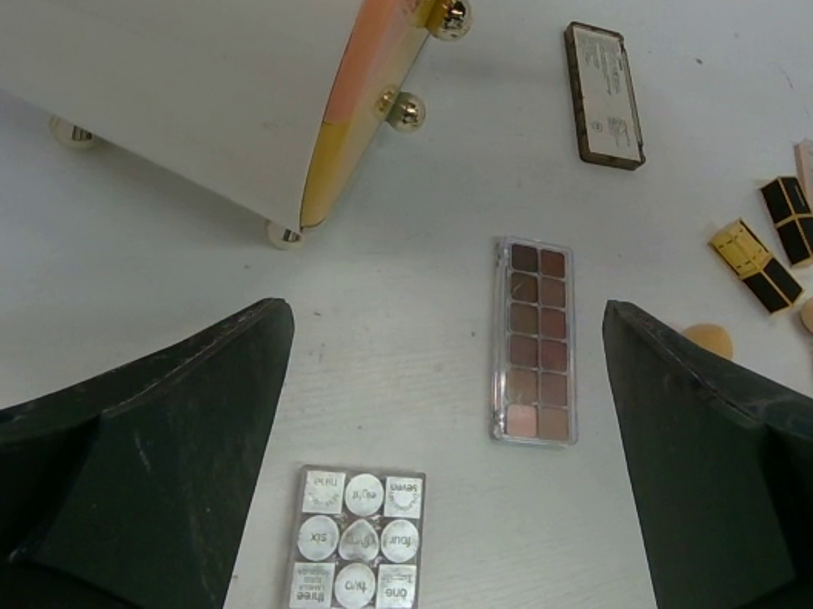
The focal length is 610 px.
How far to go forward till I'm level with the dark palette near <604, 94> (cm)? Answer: 31.5 cm or so.
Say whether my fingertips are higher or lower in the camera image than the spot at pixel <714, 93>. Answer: In the camera image, the fingertips appear lower than the spot at pixel <714, 93>.
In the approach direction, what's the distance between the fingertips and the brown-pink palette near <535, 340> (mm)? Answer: Looks like 114 mm.
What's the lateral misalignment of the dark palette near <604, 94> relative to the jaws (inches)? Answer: Looks like 4.4 in to the right.
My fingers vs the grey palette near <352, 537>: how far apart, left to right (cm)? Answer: It comes to 5.1 cm to the left.
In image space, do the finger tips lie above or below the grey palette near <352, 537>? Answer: In the picture, the finger tips are above the grey palette near <352, 537>.
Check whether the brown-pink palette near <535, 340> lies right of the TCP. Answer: Yes.
